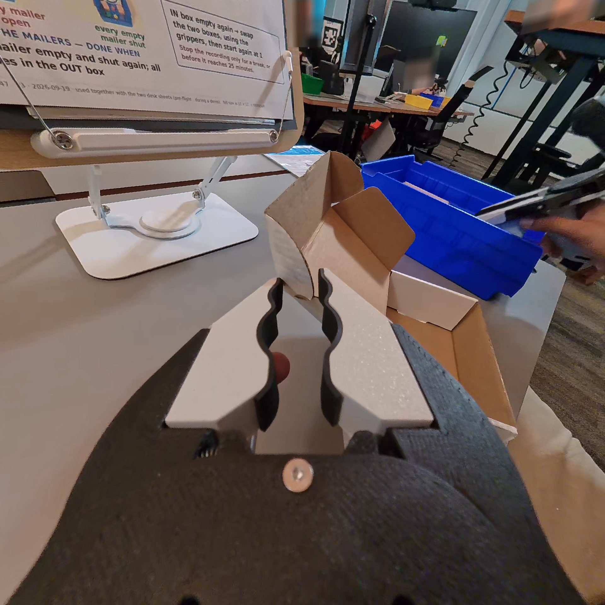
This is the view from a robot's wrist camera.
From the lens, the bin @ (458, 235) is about 37 centimeters away.
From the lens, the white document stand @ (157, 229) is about 34 centimeters away.
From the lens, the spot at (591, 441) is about 109 centimeters away.
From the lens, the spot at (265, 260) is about 36 centimeters away.
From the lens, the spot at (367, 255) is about 28 centimeters away.
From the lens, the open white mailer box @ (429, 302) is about 31 centimeters away.
